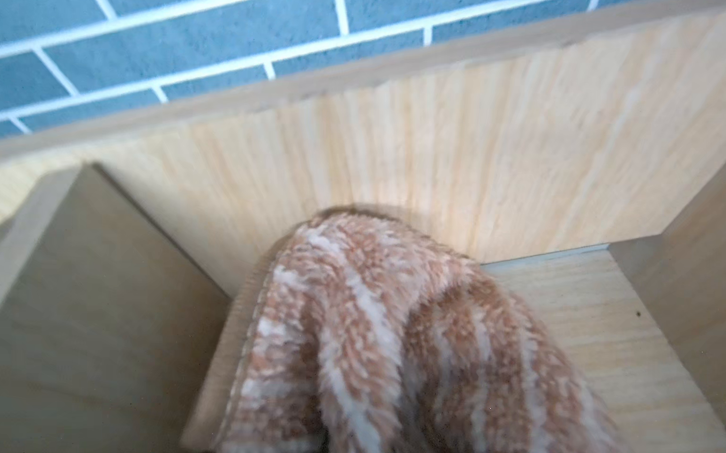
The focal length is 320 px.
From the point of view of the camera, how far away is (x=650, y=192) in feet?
0.359

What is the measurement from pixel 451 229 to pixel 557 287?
6.2 cm

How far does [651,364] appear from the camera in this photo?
0.122 metres

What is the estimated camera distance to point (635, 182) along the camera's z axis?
0.344ft

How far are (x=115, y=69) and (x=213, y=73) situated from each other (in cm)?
7.3

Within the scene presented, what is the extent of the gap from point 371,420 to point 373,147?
0.210ft

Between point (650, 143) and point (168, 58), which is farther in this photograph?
point (168, 58)

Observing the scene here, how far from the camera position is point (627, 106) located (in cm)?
8.4

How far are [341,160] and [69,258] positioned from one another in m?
0.068

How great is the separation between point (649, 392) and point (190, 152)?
0.545 feet

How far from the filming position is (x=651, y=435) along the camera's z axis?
112mm

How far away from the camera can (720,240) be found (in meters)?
0.105

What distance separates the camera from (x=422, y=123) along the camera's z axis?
8.1cm

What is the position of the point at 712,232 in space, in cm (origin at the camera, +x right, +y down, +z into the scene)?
(11.0, 0.2, 10.7)

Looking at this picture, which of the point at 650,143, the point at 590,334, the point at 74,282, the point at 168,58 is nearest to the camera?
the point at 74,282

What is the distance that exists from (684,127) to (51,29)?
0.344 m

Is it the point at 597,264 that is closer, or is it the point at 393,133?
the point at 393,133

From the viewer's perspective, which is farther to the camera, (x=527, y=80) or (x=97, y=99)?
(x=97, y=99)

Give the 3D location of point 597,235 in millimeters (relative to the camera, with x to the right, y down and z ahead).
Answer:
(89, 3, 127)

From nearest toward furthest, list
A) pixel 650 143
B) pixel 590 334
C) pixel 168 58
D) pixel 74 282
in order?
pixel 74 282
pixel 650 143
pixel 590 334
pixel 168 58

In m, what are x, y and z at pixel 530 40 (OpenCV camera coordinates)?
(0.037, -0.038, 0.073)

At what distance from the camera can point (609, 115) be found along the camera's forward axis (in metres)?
0.086

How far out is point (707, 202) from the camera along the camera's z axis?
10.7 cm
